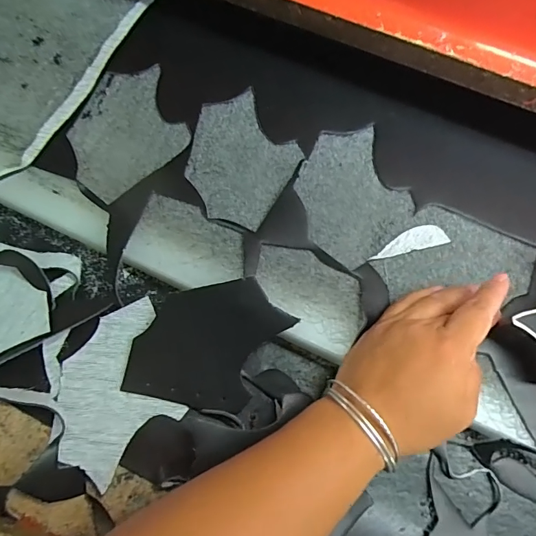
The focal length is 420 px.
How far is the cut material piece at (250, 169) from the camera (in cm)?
37.1
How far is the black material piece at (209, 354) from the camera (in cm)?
33.5
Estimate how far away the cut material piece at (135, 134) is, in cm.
37.9
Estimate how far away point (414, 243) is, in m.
0.346
